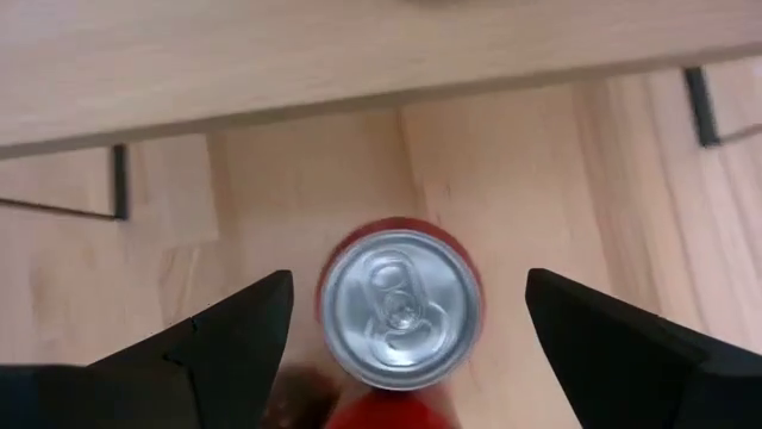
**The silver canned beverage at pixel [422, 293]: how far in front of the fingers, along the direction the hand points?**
About 0.021m

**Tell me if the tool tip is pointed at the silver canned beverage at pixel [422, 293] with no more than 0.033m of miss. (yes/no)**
Yes

